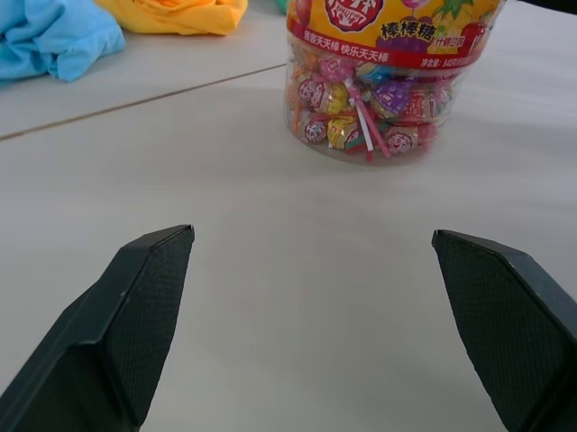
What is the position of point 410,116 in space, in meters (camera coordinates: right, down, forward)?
(0.079, -0.066, 0.230)

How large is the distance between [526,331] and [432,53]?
181 millimetres

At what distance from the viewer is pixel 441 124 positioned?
9.76 inches

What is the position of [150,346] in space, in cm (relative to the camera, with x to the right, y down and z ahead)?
(-2.7, 2.5, 7.1)

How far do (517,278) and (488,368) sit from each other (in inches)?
0.83

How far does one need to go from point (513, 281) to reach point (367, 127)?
0.186m

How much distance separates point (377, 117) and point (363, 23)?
2.26 inches

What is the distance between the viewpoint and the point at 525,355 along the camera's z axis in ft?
0.210

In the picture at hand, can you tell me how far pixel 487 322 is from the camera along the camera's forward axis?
76mm

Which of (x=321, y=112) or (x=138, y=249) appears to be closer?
(x=138, y=249)

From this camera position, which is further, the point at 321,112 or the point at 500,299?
the point at 321,112

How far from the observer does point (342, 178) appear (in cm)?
24.7

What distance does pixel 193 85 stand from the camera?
0.312 metres

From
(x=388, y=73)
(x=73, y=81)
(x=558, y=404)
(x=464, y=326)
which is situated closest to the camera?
(x=558, y=404)

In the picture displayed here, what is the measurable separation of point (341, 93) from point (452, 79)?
6.8 cm

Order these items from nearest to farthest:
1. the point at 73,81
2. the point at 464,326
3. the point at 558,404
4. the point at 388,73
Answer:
the point at 558,404 → the point at 464,326 → the point at 388,73 → the point at 73,81

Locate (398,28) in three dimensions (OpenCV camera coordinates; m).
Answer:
(0.061, -0.104, 0.195)

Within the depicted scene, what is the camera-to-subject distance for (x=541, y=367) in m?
0.061

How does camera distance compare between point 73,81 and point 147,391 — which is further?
point 73,81

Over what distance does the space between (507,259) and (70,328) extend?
0.267 feet

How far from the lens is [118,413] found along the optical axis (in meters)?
0.064

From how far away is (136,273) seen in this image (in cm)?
6.7

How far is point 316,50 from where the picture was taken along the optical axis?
0.226 metres
